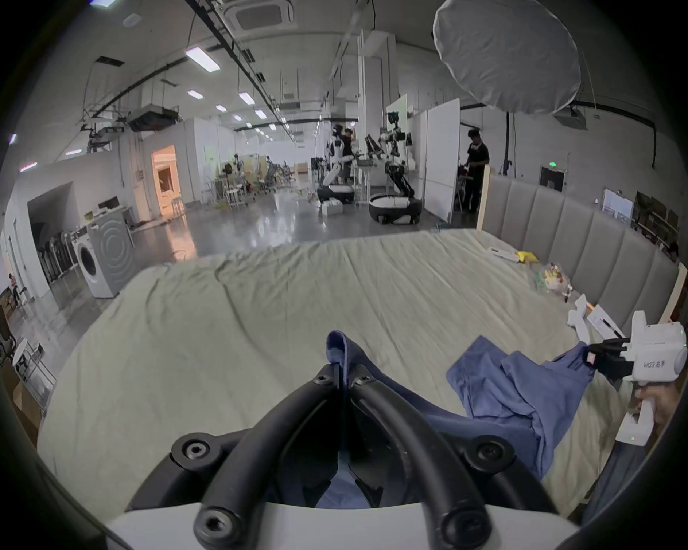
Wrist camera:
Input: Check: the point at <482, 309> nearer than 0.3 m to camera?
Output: nope
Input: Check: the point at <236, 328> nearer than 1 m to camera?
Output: yep
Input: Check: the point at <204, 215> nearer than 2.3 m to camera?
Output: nope
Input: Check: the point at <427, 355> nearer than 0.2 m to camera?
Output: nope
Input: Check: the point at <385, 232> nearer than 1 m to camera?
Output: nope
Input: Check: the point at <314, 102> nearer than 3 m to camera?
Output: nope
